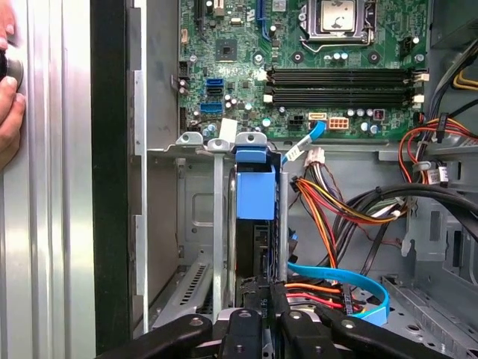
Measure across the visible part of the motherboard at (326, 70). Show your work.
Real span ≈ 24.0 cm
Opposite edges: (178, 70), (426, 70)
Span in pixels = 426 − 178 = 248 px
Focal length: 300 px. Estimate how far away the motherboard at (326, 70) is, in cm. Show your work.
Depth = focal length × real span / span in pixels = 300 × 24.0 / 248 = 29.0 cm
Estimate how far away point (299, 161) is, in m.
0.315
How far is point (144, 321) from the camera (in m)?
0.164
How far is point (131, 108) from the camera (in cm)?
15.5
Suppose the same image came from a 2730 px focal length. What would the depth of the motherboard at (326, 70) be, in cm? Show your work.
Depth = focal length × real span / span in pixels = 2730 × 24.0 / 248 = 264.2 cm
